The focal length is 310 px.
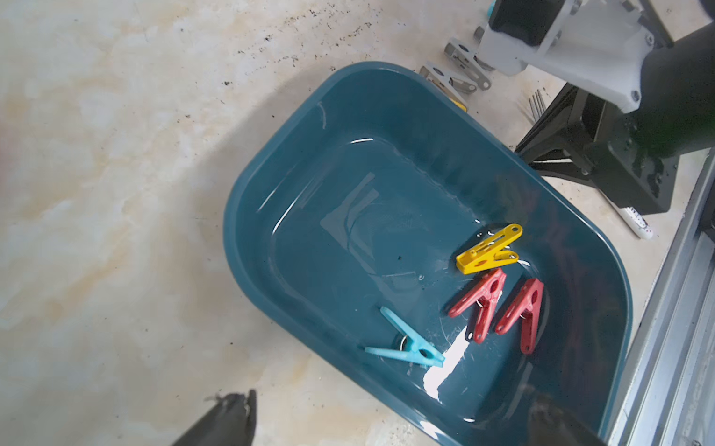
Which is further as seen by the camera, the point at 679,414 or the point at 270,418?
the point at 679,414

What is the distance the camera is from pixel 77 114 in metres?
0.205

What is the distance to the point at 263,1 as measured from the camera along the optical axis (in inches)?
10.10

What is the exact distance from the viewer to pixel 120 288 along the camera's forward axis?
18.9cm

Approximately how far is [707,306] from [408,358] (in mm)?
341

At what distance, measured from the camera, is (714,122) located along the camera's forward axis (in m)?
0.141

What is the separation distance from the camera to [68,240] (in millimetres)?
189

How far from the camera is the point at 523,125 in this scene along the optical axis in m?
0.295

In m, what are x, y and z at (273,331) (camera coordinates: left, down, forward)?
(0.052, 0.065, 0.202)

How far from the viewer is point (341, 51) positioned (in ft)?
0.865

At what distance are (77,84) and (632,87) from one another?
32.6 cm

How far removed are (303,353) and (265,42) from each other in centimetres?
21.8

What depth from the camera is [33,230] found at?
186mm

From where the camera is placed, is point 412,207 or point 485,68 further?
point 485,68

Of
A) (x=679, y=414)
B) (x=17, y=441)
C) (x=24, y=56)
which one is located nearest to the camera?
(x=17, y=441)

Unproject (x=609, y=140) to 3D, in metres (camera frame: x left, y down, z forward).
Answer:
(-0.133, -0.041, 0.158)

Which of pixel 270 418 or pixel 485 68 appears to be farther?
pixel 485 68

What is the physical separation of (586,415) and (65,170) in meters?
0.340

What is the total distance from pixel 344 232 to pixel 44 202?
0.572 feet

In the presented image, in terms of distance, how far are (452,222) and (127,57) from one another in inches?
10.00

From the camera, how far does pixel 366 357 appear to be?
0.206 meters

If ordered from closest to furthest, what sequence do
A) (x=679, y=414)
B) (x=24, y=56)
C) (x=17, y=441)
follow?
(x=17, y=441)
(x=24, y=56)
(x=679, y=414)

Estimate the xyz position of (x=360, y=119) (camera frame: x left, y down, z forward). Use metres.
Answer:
(-0.003, -0.070, 0.227)
